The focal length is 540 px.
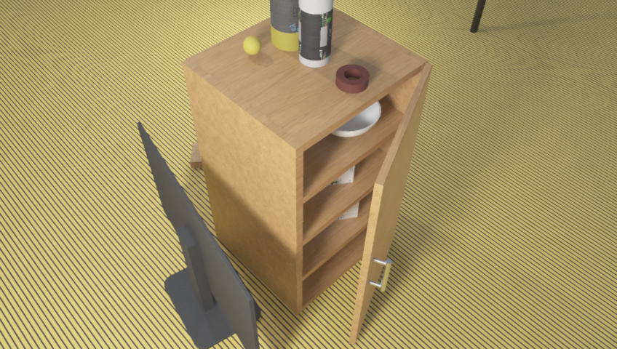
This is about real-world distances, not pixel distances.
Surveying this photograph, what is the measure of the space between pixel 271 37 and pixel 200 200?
0.622 meters

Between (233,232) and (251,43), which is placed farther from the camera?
(233,232)

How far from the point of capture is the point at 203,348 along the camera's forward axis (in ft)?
3.973

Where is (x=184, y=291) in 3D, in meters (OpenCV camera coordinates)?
(-0.301, 0.285, 1.303)

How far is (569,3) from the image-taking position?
221.6 centimetres

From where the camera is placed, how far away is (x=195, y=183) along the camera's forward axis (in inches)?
60.85

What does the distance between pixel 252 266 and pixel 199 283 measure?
18.2cm

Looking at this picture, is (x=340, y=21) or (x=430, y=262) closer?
(x=340, y=21)

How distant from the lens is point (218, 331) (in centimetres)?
123.7

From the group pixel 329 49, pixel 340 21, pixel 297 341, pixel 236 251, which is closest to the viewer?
pixel 329 49

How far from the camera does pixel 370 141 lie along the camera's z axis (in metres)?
1.062

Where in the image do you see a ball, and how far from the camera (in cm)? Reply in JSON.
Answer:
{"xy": [252, 45], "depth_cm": 99.2}

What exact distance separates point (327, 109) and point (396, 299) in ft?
1.962

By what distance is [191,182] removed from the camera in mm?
1549

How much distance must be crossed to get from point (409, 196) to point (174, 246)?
0.660 metres

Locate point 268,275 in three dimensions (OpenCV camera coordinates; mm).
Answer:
(-94, 241, 1276)

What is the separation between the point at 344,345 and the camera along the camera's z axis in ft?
4.030

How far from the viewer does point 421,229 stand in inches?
57.01

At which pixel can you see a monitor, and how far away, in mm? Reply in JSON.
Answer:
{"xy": [201, 269], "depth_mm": 1144}
